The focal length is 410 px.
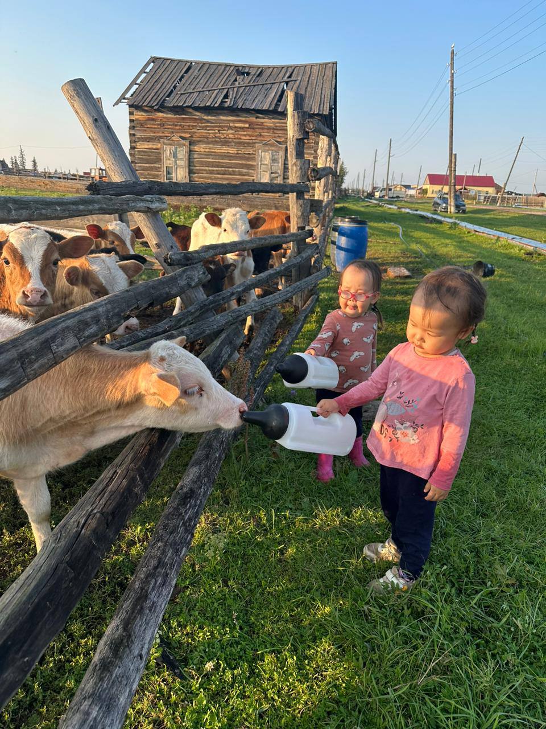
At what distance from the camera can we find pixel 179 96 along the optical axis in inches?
693

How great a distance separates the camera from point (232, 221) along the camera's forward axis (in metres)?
6.55

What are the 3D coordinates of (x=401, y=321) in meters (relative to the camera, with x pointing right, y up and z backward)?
(2.05, 0.69, -6.56)

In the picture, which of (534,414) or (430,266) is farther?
(430,266)

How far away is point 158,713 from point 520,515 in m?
2.49

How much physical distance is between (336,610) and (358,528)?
2.07 feet

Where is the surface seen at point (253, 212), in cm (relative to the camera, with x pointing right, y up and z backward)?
(-39, 308, -834)

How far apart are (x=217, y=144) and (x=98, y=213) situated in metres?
17.4

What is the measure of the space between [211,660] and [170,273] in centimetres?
325

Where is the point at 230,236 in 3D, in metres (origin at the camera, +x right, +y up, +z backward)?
(-0.67, 2.01, -6.47)

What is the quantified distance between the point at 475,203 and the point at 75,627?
61435 millimetres

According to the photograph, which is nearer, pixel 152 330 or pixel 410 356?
pixel 410 356

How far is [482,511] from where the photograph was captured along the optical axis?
288cm

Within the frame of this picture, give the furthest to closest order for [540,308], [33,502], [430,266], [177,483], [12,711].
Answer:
[430,266]
[540,308]
[177,483]
[33,502]
[12,711]

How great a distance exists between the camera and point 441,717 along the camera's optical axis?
5.51ft

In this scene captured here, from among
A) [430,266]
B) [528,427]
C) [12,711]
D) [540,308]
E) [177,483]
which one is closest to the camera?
[12,711]

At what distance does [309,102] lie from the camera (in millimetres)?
17562

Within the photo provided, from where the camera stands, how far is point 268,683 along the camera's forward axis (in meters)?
1.90

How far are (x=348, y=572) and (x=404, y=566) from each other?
1.06 feet

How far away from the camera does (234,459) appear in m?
3.25

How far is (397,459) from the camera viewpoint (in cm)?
221

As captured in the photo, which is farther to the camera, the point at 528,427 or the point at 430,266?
the point at 430,266

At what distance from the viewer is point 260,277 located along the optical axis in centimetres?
511
